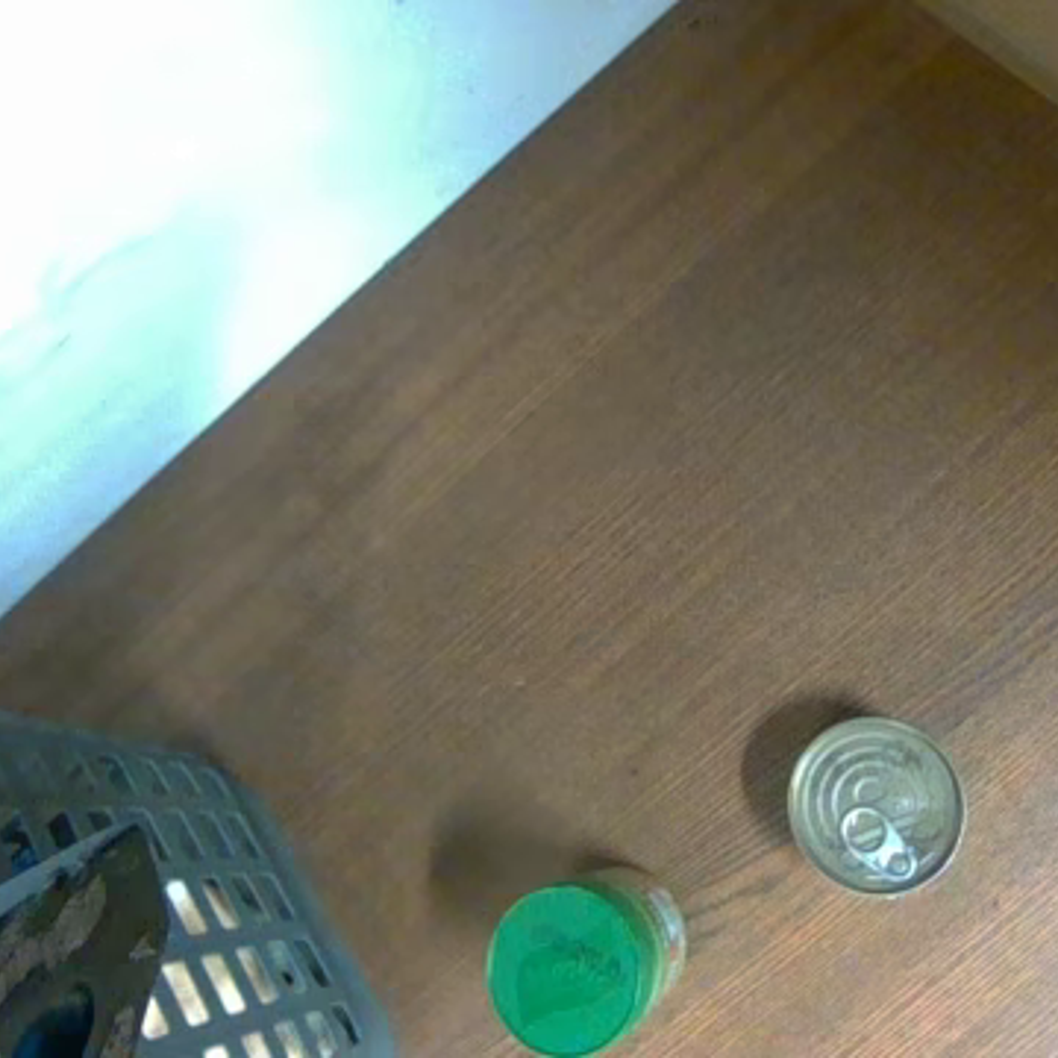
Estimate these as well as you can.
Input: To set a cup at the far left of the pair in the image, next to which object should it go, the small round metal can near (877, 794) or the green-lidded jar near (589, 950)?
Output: The green-lidded jar
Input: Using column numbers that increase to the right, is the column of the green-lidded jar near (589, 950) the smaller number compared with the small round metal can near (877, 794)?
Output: Yes
